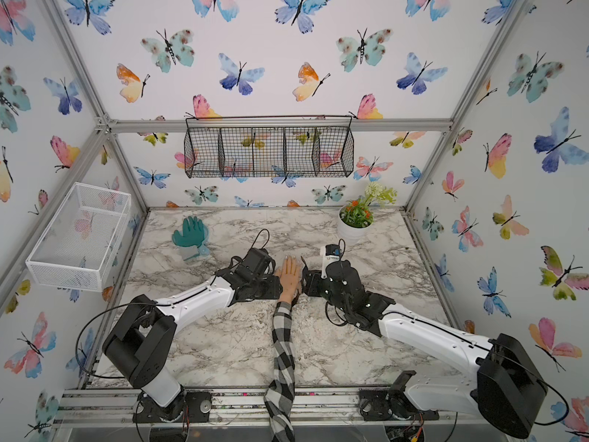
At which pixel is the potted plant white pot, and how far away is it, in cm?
(356, 217), 100.0 cm
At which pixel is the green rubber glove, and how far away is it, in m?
(195, 232), 1.141 m
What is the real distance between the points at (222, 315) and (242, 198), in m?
0.534
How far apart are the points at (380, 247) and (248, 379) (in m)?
0.699
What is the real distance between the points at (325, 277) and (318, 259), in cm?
33.5
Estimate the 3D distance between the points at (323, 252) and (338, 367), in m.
0.358
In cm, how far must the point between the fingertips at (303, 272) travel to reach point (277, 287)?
9.8
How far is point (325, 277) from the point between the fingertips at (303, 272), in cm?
10.7
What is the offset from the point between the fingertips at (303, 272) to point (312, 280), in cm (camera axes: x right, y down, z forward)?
0.6, 0.6, -11.0
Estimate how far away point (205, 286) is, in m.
0.574
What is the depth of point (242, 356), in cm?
84.1
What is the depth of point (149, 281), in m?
1.008
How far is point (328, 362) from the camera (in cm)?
83.4
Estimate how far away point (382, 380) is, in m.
0.802
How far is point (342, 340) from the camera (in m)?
0.875
